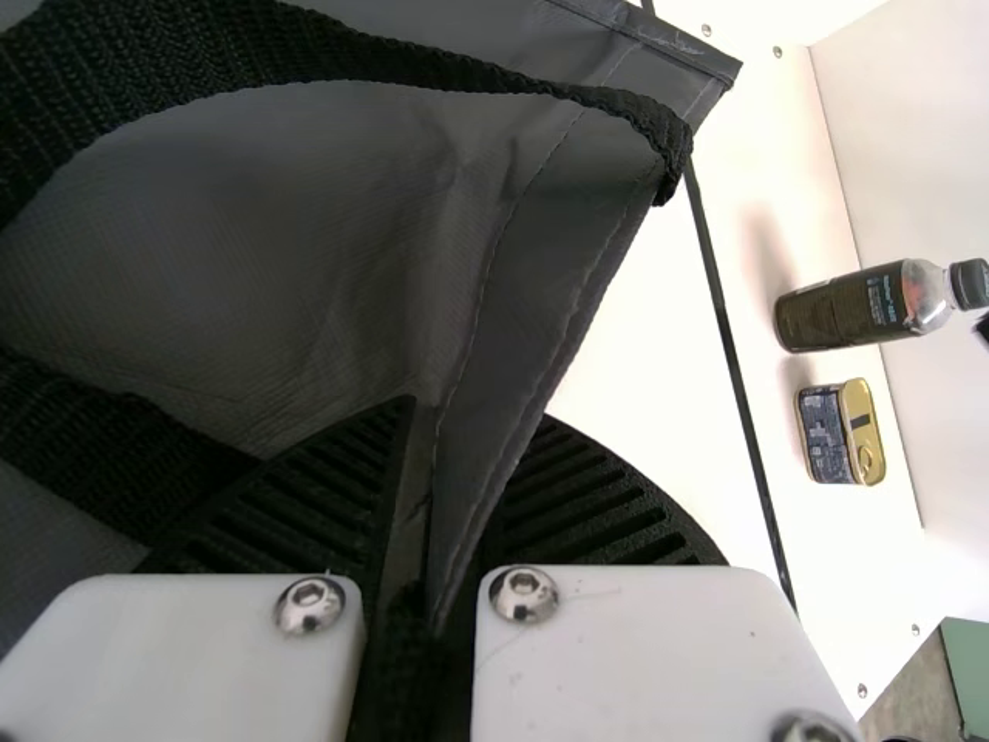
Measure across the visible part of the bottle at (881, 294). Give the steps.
Actual span ≈ 6.2 cm
Edge pixels: (877, 268), (890, 339)
Span in pixels = √((890 − 877)² + (339 − 268)²) = 72 px
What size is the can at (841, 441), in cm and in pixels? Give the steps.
Actual span ≈ 9.0 cm
Edge pixels: (831, 385), (849, 482)
Span in pixels = √((849 − 831)² + (482 − 385)²) = 99 px
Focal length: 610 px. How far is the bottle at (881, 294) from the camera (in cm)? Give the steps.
Distance = focal length × actual span ÷ span in pixels = 610 × 6.2 ÷ 72 = 52.5 cm
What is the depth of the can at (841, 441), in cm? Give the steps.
Distance = focal length × actual span ÷ span in pixels = 610 × 9.0 ÷ 99 = 55.5 cm
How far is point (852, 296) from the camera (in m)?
0.521
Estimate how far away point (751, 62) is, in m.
0.633
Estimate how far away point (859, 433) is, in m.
0.553
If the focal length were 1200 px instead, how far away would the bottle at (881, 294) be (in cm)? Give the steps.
Distance = focal length × actual span ÷ span in pixels = 1200 × 6.2 ÷ 72 = 103.3 cm
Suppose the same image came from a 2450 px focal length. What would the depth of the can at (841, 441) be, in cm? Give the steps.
Distance = focal length × actual span ÷ span in pixels = 2450 × 9.0 ÷ 99 = 222.7 cm
